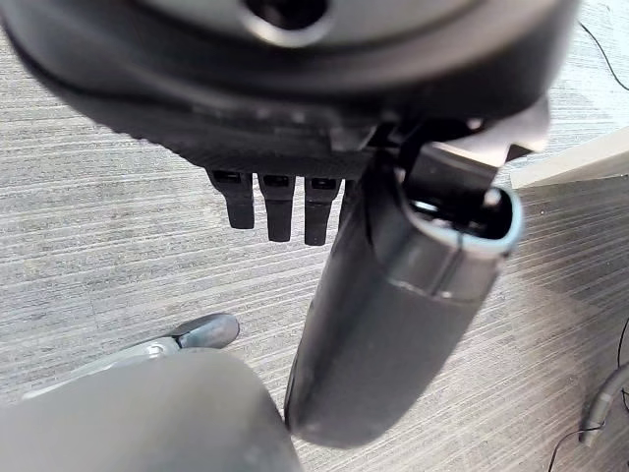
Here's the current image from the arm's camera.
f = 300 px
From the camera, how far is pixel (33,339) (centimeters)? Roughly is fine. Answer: ~46 cm
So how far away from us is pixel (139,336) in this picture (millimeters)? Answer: ~516 mm
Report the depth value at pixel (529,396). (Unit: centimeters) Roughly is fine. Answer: ~82 cm
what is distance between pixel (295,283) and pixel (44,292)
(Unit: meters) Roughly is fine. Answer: ~0.42 m
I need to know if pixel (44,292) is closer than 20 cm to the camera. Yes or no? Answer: No
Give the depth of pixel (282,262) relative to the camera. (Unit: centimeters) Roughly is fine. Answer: ~63 cm
